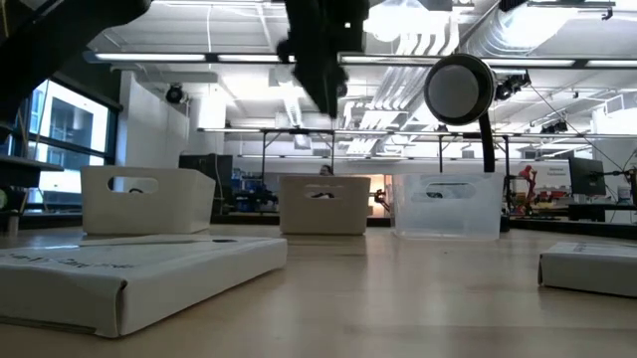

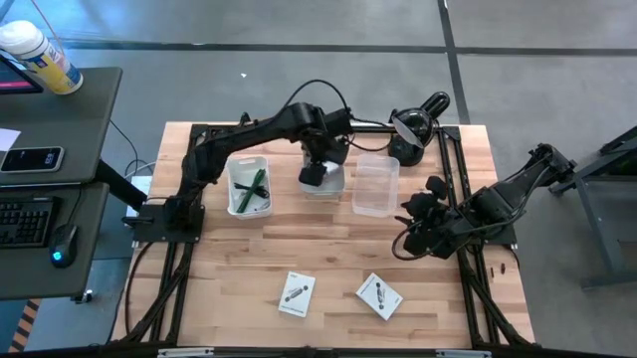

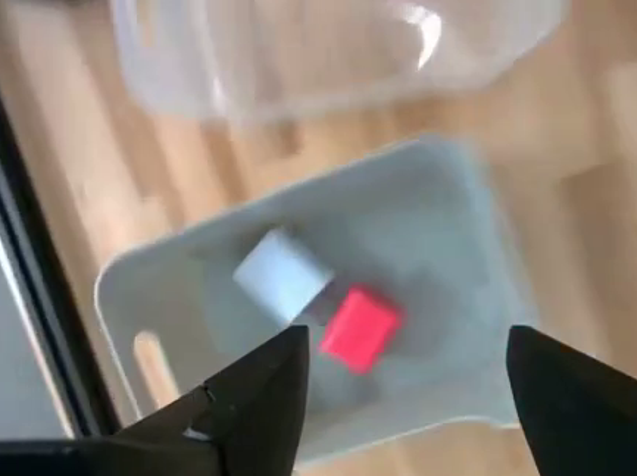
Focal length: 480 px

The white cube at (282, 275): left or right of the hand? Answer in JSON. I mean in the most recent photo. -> {"value": "left"}
